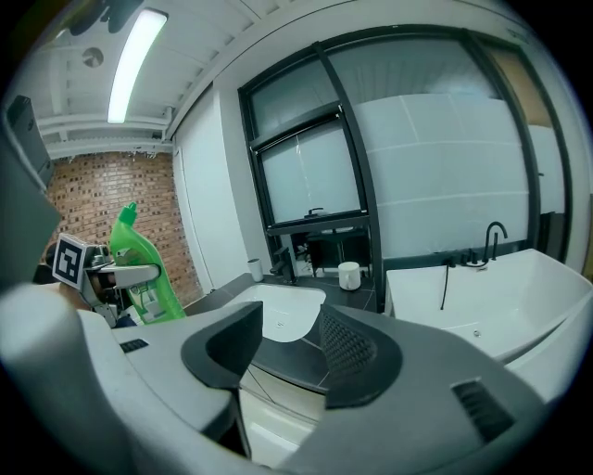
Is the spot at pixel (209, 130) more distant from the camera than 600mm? Yep
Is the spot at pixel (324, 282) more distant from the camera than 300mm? Yep
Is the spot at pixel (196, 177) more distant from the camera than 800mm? Yep
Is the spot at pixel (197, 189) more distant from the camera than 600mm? Yep
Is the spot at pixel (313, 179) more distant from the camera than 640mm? Yep
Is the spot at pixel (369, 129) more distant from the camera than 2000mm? Nope
